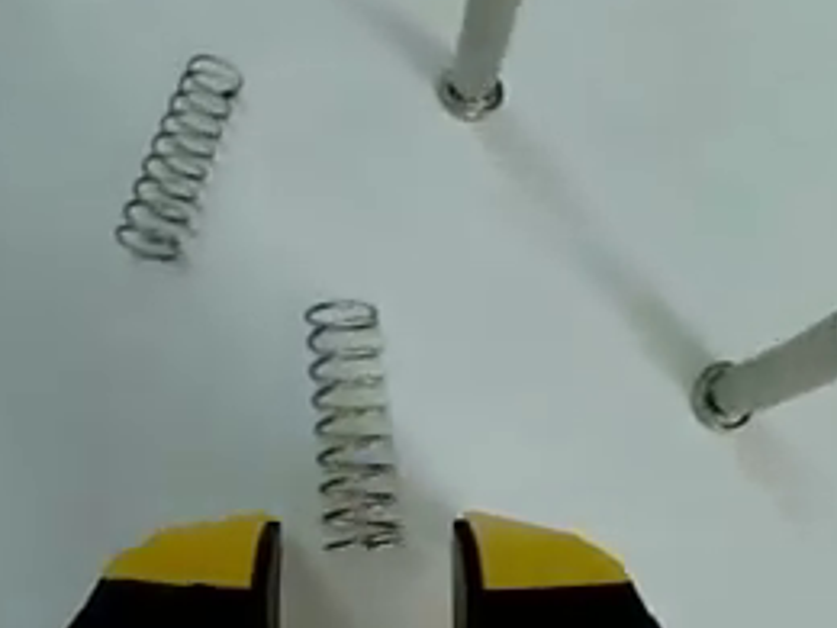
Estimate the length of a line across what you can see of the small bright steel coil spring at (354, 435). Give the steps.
Actual span ≈ 5.5 cm
Opposite edges: (343, 299), (364, 550)
Apparent span = √((364 - 343)² + (550 - 299)²) = 252 px
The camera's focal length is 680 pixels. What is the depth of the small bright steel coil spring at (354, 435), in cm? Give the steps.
Depth = focal length × actual span / apparent span = 680 × 5.5 / 252 = 14.8 cm
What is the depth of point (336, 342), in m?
0.15
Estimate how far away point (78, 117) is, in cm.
17.4
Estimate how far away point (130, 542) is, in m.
0.13
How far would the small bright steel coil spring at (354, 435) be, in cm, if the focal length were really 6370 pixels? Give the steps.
Depth = focal length × actual span / apparent span = 6370 × 5.5 / 252 = 139.0 cm
